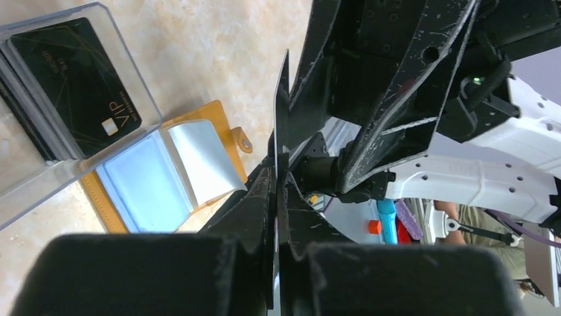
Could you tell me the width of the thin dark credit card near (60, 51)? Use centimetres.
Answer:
5.0cm
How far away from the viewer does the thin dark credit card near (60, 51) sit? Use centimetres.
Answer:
21.0cm
